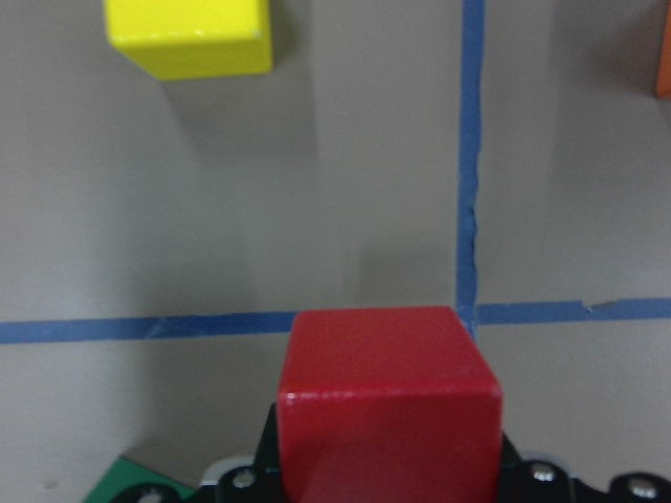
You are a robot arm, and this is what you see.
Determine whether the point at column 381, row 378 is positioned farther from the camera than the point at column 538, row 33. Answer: No
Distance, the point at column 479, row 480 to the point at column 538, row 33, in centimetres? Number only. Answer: 18.6
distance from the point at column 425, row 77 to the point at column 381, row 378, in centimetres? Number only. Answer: 14.7
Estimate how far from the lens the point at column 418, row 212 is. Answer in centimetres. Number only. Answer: 21.6
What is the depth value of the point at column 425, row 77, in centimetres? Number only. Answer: 21.0
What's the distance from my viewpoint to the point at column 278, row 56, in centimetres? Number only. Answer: 20.6
